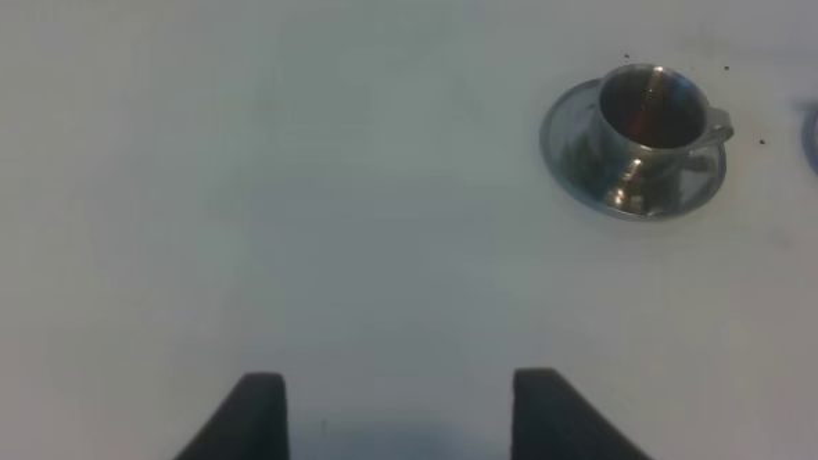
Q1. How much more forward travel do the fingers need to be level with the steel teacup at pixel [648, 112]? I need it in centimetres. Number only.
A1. 29

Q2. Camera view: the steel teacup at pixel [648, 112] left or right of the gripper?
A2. right

